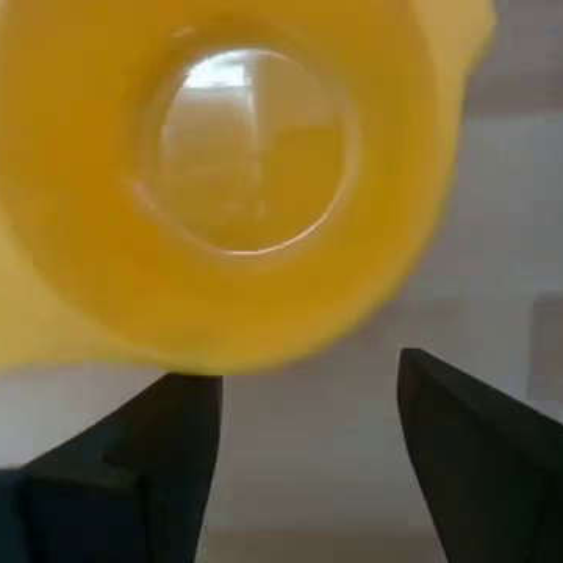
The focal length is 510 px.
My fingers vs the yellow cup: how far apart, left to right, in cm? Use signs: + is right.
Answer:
-3.6
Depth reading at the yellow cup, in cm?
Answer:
12.5
